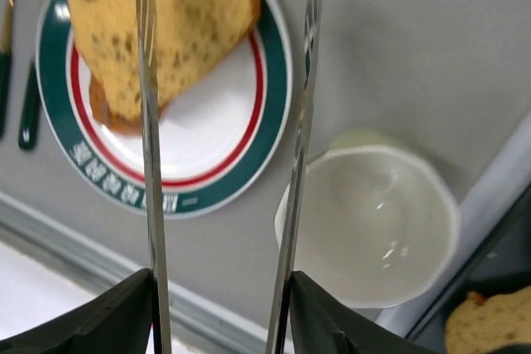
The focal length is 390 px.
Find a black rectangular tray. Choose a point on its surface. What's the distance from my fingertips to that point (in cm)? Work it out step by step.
Where the fingertips would meet: pixel (220, 279), depth ≈ 14.9 cm
Black rectangular tray: pixel (504, 266), depth ≈ 27.2 cm
Forward = object depth - fingertip depth = 27.2 - 14.9 = 12.3 cm
Right of the fingertips ≈ 19.7 cm
Down from the fingertips ≈ 0.7 cm
Total distance = √(forward² + right² + down²) = √(12.3² + 19.7² + 0.7²) = 23.2 cm
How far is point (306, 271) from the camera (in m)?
0.208
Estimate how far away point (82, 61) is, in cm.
30.2
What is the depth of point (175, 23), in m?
0.228
